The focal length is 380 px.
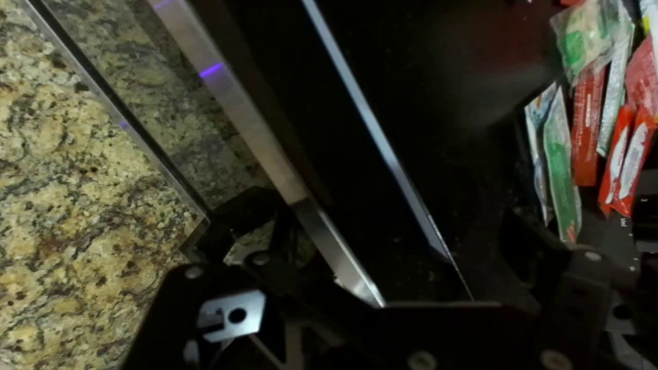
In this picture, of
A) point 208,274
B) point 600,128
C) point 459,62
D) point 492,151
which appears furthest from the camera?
point 600,128

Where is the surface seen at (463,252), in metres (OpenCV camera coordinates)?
(0.057, 0.028, 0.162)

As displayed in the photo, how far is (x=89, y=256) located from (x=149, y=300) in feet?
0.23

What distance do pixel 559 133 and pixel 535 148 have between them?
0.071 ft

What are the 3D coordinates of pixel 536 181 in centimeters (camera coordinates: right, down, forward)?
(10.6, -0.2, 19.6)

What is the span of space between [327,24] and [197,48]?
0.04 metres

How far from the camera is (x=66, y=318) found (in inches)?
12.95

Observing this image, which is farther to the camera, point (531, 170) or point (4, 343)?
point (4, 343)

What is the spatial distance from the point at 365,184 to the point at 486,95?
8.2 cm

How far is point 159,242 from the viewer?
14.51 inches

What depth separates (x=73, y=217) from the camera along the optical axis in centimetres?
32.6

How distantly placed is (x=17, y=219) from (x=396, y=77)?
33.2cm

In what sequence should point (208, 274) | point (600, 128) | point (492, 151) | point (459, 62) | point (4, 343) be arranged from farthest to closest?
1. point (4, 343)
2. point (600, 128)
3. point (492, 151)
4. point (459, 62)
5. point (208, 274)

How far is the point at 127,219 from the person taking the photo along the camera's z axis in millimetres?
351

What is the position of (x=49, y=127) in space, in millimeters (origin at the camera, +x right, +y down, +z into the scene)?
(-233, -49, 312)

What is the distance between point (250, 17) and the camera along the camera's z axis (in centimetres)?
10.2

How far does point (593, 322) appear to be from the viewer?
0.08 metres

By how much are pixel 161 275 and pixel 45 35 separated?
0.751 feet

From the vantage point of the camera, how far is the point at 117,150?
34.1 centimetres

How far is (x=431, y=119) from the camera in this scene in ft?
0.48

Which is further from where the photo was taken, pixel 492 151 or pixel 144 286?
pixel 144 286

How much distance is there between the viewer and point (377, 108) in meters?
0.13

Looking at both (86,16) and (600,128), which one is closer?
(600,128)
